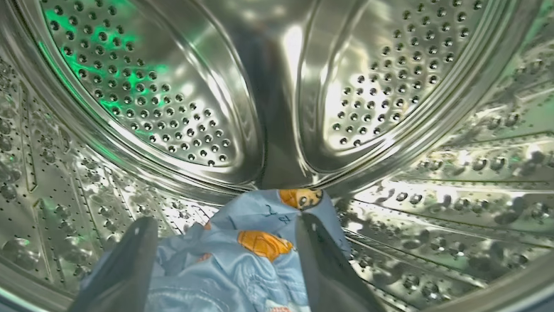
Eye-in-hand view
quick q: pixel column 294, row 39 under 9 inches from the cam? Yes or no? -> no
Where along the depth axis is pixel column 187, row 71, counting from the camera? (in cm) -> 40
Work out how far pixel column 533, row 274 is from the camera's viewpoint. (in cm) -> 16
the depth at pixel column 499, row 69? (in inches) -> 15
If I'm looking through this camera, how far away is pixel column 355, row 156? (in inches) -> 17
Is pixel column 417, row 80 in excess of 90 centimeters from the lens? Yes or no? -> no
